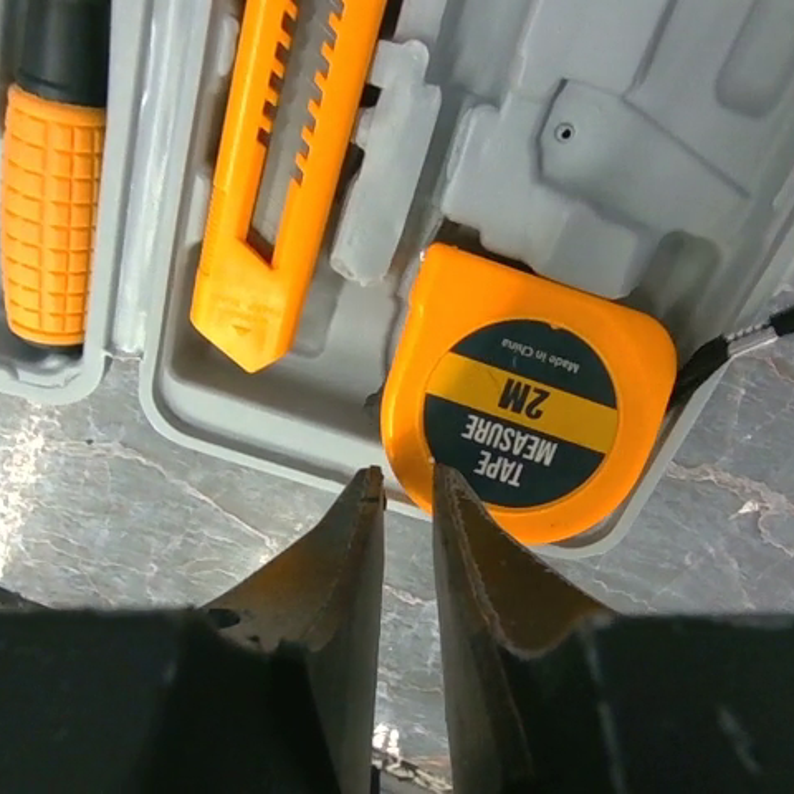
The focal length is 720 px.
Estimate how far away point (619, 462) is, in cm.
14.4
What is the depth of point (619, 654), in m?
0.033
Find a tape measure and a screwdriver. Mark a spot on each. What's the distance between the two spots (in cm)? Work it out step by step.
Tape measure: pixel (533, 373), depth ≈ 14.1 cm
Screwdriver: pixel (55, 114), depth ≈ 13.4 cm
Gap in the image plane ≈ 10.4 cm
Depth gap = 14.1 - 13.4 = 0.7 cm
Distance = sqrt(gap in the image plane^2 + depth gap^2) = sqrt(10.4^2 + 0.7^2) = 10.4 cm
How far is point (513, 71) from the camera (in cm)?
13.8
